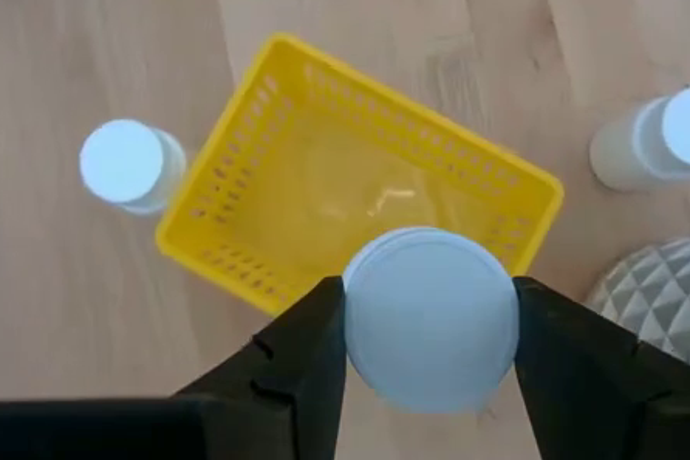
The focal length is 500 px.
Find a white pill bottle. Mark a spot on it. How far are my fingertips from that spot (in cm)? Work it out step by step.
Where the fingertips would meet: at (425, 297), depth ~ 10.9 cm
White pill bottle: at (432, 319), depth ~ 9.8 cm
Forward = object depth - fingertip depth = 9.8 - 10.9 = -1.1 cm
Right of the fingertips ~ 0.0 cm
Down from the fingertips ~ 0.3 cm
Total distance = sqrt(forward**2 + right**2 + down**2) = sqrt((-1.1)**2 + 0.0**2 + 0.3**2) = 1.1 cm
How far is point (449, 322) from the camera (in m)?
0.098
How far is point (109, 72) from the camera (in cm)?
28.5
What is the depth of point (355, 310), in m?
0.098
